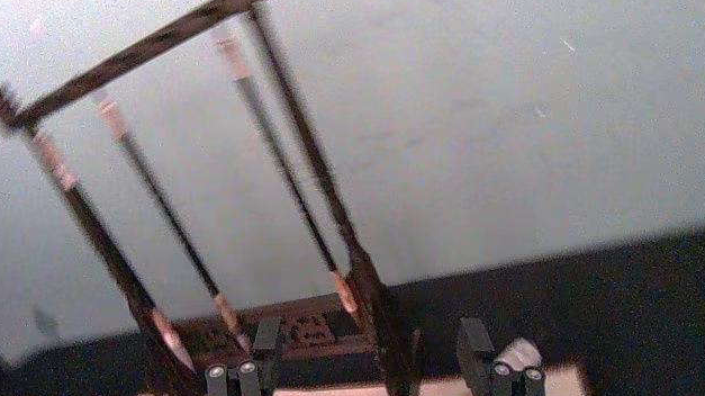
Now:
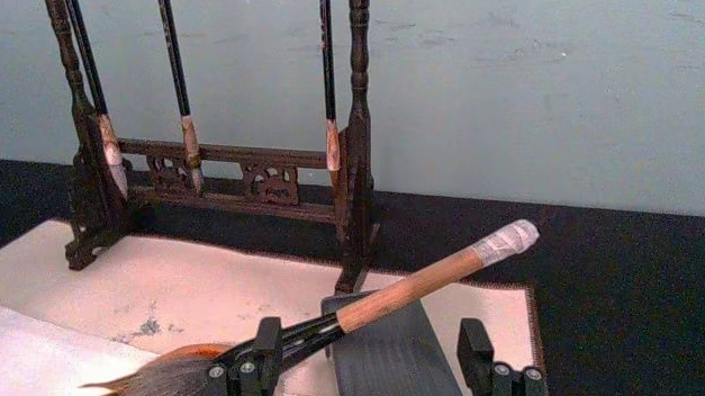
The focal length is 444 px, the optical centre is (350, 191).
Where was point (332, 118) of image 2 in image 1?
[333, 269]
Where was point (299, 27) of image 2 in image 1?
[296, 163]
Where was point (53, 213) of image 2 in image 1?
[144, 386]
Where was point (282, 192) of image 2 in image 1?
[319, 335]
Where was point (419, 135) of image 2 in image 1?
[436, 221]
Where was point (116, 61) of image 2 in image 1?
[159, 234]
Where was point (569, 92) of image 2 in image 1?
[560, 143]
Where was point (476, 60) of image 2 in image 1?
[460, 142]
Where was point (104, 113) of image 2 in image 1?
[153, 306]
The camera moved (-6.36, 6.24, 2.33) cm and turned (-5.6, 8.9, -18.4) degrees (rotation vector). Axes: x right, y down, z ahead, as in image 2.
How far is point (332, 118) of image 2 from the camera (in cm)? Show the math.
In image 1: (333, 269)
Lens distortion: small
Without the rotation = (333, 269) rotated by (5.6, -8.9, 18.4) degrees = (247, 206)
Shift in y = 206 − 118 = 88 px
Pixels from centre = 206 − 191 = 15 px
Depth = (focal length × move down − pixels from centre × move ahead) ÷ shift = (444 × 6.24 − 15 × 2.33) ÷ 88 = (2770.56 − 34.95) ÷ 88 = 2735.61 ÷ 88 = 31.1 cm
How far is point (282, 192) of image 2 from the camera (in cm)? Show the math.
In image 1: (319, 335)
Lens distortion: small
Without the rotation = (319, 335) rotated by (5.6, -8.9, 18.4) degrees = (213, 265)
Shift in y = 265 − 192 = 73 px
Pixels from centre = 265 − 191 = 74 px
Depth = (focal length × move down − pixels from centre × move ahead) ÷ shift = (444 × 6.24 − 74 × 2.33) ÷ 73 = (2770.56 − 172.42) ÷ 73 = 2598.14 ÷ 73 = 35.6 cm
